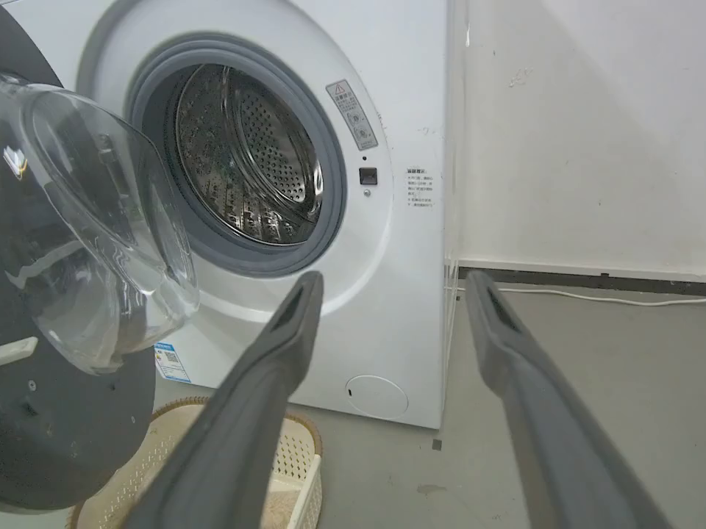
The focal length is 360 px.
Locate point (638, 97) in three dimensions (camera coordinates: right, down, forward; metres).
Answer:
(0.616, -0.363, 0.714)

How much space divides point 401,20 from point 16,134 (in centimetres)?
33.4

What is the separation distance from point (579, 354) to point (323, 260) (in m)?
0.63

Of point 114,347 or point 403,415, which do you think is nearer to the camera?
point 114,347

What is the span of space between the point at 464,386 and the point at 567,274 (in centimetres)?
47.8

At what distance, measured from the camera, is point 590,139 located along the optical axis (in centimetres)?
78.6

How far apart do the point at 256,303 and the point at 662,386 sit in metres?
0.80

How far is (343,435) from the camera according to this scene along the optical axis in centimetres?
68.3

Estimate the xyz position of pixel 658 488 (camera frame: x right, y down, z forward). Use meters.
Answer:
(0.473, 0.351, 0.507)

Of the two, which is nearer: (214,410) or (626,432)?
(214,410)

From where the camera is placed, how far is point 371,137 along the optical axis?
0.43m

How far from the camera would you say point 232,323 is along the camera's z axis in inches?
25.65

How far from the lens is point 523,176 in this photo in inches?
34.51

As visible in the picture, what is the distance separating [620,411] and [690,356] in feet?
0.83

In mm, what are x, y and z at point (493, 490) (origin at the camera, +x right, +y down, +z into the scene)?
(224, 363, 559)

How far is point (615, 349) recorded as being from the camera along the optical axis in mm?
765

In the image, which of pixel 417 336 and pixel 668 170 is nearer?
pixel 417 336

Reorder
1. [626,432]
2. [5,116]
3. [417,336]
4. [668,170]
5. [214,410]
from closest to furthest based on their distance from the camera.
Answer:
[214,410], [5,116], [417,336], [626,432], [668,170]

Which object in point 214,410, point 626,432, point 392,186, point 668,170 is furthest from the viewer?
point 668,170

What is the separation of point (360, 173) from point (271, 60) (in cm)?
16.3

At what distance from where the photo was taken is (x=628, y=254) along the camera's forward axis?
2.887 ft

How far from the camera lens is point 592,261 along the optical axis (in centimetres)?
92.1

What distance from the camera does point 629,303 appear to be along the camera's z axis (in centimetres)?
88.4
